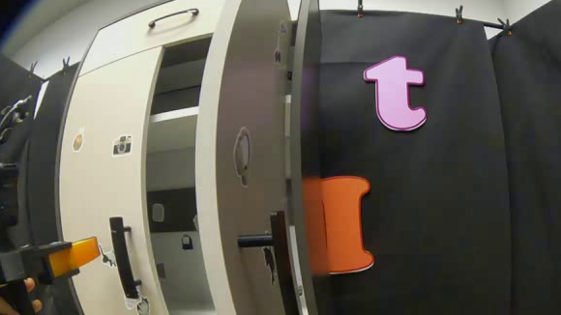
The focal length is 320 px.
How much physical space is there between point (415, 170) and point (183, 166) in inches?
10.17

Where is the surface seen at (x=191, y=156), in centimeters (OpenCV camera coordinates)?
(-8.9, -0.5, 29.9)

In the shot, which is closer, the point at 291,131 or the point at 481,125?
the point at 291,131

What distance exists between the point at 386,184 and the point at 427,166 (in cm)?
5.6

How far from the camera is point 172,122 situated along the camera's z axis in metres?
0.21

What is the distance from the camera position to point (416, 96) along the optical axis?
0.35m

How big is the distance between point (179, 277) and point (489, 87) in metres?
0.46

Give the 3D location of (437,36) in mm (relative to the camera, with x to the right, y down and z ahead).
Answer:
(197, -205, 369)

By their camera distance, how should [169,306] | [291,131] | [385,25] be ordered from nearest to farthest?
[291,131], [169,306], [385,25]

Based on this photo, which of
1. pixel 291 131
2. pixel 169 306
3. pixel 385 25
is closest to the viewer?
pixel 291 131

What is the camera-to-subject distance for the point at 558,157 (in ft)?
0.78

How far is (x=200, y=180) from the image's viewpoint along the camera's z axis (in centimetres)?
8.5

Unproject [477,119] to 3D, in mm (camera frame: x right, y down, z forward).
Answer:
(243, -65, 336)

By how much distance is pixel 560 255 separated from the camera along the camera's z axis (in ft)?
0.71

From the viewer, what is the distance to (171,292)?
0.28 meters

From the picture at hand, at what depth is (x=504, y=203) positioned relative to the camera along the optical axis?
0.31m

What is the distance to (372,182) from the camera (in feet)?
1.13

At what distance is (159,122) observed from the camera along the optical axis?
0.667 ft

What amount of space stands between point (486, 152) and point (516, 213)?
0.10 metres

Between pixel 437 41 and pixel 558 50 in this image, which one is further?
pixel 437 41

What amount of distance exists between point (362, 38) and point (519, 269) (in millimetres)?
407

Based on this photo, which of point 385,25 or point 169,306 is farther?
point 385,25

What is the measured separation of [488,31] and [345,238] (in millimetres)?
420
